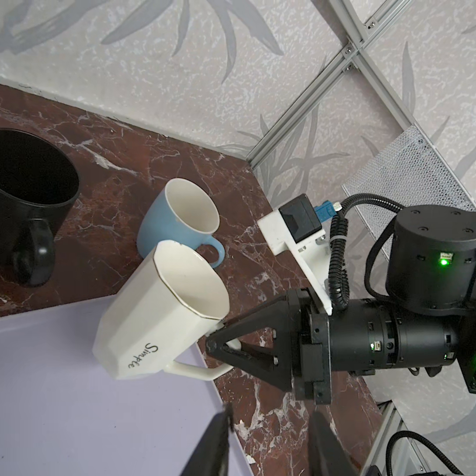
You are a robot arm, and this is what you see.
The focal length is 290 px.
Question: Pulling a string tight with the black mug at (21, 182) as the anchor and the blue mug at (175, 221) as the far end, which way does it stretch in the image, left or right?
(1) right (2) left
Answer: 1

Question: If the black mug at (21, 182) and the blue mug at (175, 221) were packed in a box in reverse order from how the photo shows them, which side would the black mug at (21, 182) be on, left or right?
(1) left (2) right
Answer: 2

